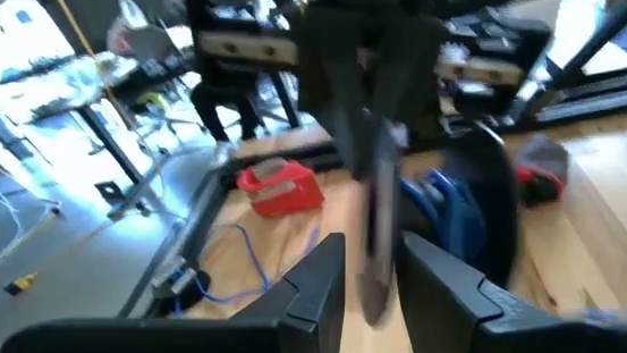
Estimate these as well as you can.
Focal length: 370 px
Query: Nearer to camera: the point at (172, 171), or the point at (51, 260)?
a: the point at (51, 260)
b: the point at (172, 171)
Result: a
Query: Range to the point at (232, 293)?
a: 17.7 cm
b: 47.8 cm
c: 29.1 cm
Result: b
Query: I'd like the distance from the camera to the point at (412, 303).
a: 8.6 cm
b: 14.1 cm
c: 23.3 cm
d: 38.4 cm
Result: a
Query: The point at (548, 296) and the point at (103, 253): which of them is farther from the lens?
a: the point at (103, 253)
b: the point at (548, 296)
Result: a
Query: So how far away from us is the point at (237, 32) in this picture?
a: 11.2 cm
b: 20.8 cm
Result: b
Query: Estimate how far the point at (237, 32) lies from the point at (232, 293) in the physical scene.
a: 36.2 cm
b: 19.8 cm
c: 65.9 cm
Result: a
Query: What distance separates the point at (412, 303) from the point at (548, 296)?
a: 48.0 cm
b: 71.1 cm
c: 105.1 cm
d: 32.5 cm
Result: d
